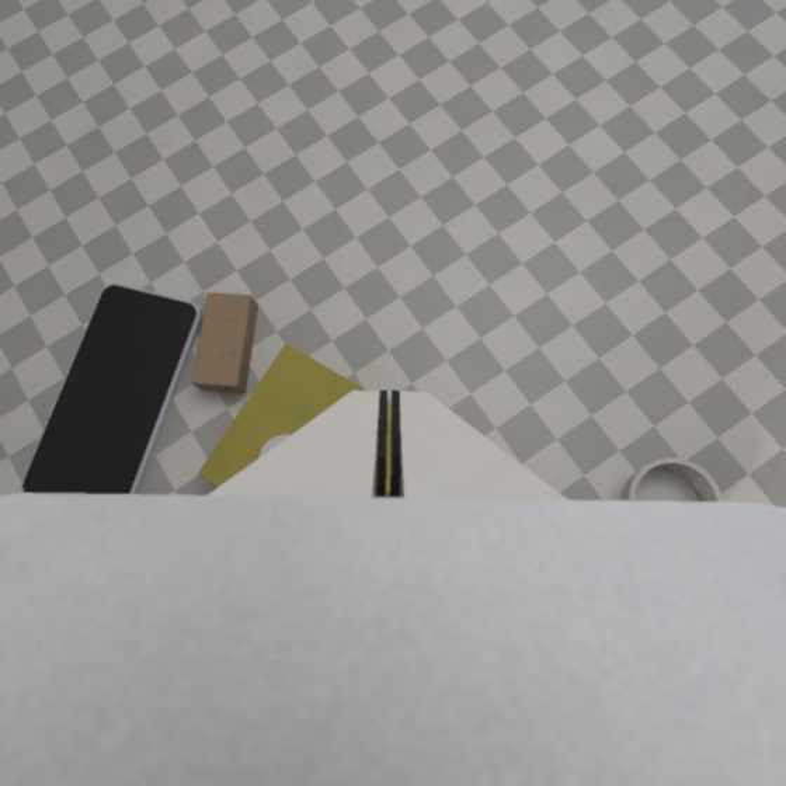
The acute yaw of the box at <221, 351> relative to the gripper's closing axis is 86°.
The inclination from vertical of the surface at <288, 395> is 90°.
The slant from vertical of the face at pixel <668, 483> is 90°.
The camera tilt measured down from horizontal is 75°.
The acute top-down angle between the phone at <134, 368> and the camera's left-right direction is 74°.
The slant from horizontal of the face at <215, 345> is 0°.
